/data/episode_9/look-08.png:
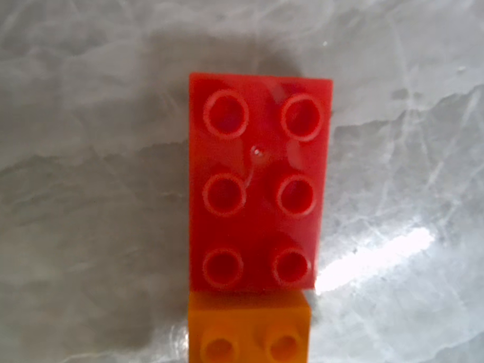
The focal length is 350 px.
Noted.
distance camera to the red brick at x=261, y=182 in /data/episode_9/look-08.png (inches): 3.2
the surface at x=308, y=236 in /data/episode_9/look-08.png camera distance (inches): 3.4
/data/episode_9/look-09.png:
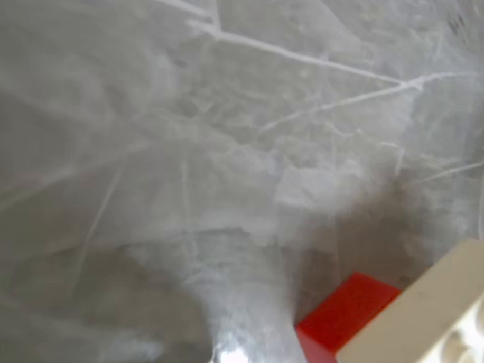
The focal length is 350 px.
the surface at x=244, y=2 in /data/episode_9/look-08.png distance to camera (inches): 3.7
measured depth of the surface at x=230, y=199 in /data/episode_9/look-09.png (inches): 4.1
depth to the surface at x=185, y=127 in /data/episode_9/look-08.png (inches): 3.8
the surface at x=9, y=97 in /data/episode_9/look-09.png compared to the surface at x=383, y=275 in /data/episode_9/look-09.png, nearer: surface at x=9, y=97 in /data/episode_9/look-09.png
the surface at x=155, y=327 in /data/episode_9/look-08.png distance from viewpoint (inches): 4.2
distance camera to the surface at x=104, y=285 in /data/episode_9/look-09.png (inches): 3.5
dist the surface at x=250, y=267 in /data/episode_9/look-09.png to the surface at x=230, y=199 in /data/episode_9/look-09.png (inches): 0.8
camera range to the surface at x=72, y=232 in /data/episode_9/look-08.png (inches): 3.9
